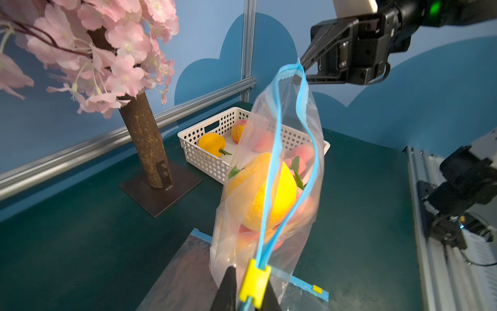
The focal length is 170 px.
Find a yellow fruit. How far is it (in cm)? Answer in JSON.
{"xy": [211, 143], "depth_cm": 46.7}
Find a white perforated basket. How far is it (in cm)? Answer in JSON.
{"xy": [221, 121], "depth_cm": 55.1}
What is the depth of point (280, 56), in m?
0.697
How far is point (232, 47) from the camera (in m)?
0.682
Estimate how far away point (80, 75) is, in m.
0.195
